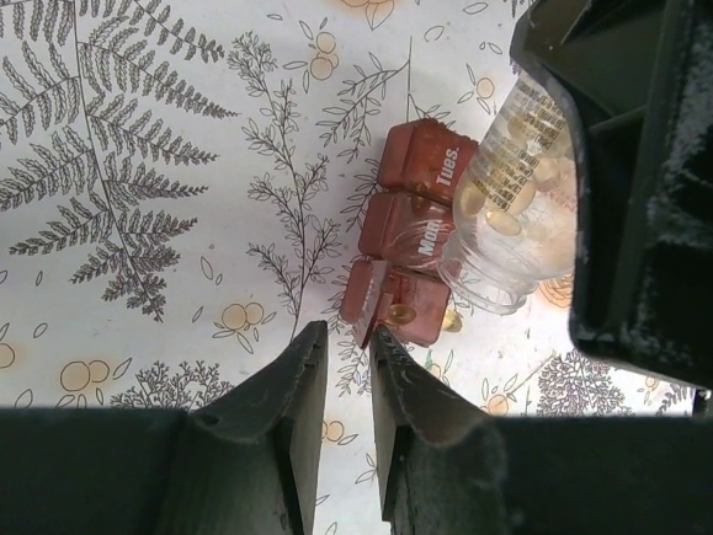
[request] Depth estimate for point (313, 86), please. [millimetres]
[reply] 193 millimetres
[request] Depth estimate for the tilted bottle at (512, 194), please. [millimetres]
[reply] 143 millimetres
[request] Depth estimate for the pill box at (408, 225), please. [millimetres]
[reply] 180 millimetres
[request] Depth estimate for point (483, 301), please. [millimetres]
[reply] 168 millimetres
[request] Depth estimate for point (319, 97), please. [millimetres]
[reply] 194 millimetres
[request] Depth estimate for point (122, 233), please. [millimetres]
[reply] 174 millimetres
